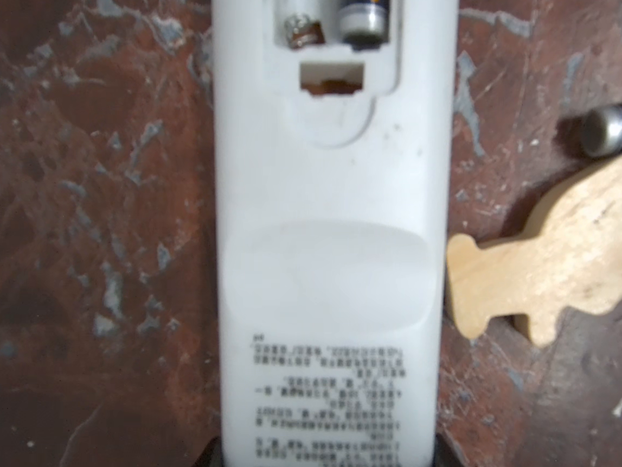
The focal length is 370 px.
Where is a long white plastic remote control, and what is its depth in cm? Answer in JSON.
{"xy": [333, 117], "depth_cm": 7.0}
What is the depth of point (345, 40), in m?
0.07
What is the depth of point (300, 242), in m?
0.07
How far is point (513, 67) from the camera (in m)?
0.08
